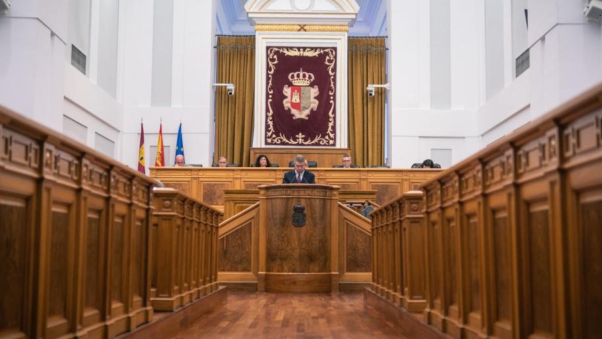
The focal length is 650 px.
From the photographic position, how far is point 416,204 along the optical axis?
476 cm

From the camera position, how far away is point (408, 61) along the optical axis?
14.5 meters

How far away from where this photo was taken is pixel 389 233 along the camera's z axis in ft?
18.8

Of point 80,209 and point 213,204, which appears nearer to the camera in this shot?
point 80,209

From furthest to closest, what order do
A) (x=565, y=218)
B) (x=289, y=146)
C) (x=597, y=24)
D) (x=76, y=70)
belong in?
(x=289, y=146)
(x=76, y=70)
(x=597, y=24)
(x=565, y=218)

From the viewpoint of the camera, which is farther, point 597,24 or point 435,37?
point 435,37

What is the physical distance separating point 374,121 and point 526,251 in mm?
13383

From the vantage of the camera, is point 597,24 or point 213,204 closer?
point 597,24

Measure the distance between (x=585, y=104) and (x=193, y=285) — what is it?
407 centimetres

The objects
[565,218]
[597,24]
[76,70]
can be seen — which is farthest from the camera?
[76,70]

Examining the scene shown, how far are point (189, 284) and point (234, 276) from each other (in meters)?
2.83

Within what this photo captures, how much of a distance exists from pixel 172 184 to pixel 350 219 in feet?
15.5

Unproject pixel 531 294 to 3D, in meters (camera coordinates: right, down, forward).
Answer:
(0.90, 0.49, 2.52)

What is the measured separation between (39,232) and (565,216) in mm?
1928

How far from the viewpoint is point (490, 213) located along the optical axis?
2993mm

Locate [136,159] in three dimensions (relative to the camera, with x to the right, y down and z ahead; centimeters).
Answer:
(-357, -22, 1409)

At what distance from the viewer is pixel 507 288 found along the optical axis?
280 centimetres

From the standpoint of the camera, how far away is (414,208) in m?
4.78

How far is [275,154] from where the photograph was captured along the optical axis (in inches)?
524

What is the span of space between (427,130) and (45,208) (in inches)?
487

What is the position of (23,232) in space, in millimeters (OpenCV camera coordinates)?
(-1044, 238, 2451)

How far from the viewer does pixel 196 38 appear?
14425mm

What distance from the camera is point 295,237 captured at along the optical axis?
7.88 metres
